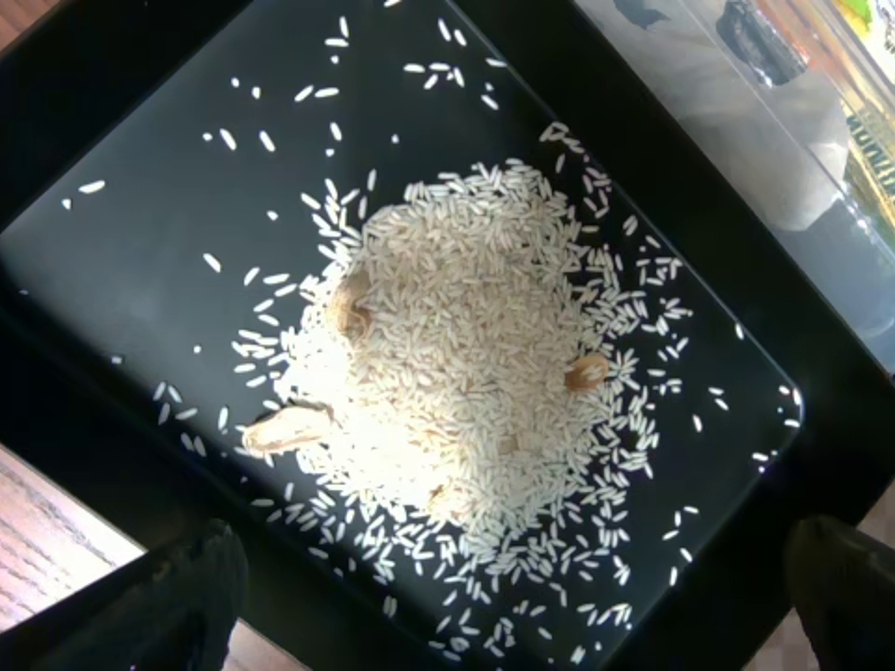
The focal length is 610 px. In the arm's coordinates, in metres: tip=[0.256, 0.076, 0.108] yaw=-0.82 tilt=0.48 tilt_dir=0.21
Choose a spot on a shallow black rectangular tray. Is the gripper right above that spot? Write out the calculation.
Shallow black rectangular tray: pixel (99, 54)
Spot straight below the gripper: (422, 421)
Offset right in the image: about -0.087 m
Offset up in the image: about 0.103 m
Image right, in the arm's axes = (cos(yaw), sin(yaw)) = (cos(-0.82), sin(-0.82)) = (0.682, -0.731)
Image up, in the arm's axes = (-sin(yaw), cos(yaw)) = (0.731, 0.682)
Move = offset right * image right + offset up * image up = -0.087 * (0.682, -0.731) + 0.103 * (0.731, 0.682) = (0.016, 0.134) m
Goal = tip + move = (0.256, 0.076) + (0.016, 0.134) = (0.272, 0.210) m
Length of the move = sqrt(0.016^2 + 0.134^2) = 0.135 m
Lined up (within 0.02 m)? 0.135 >= 0.02, so no
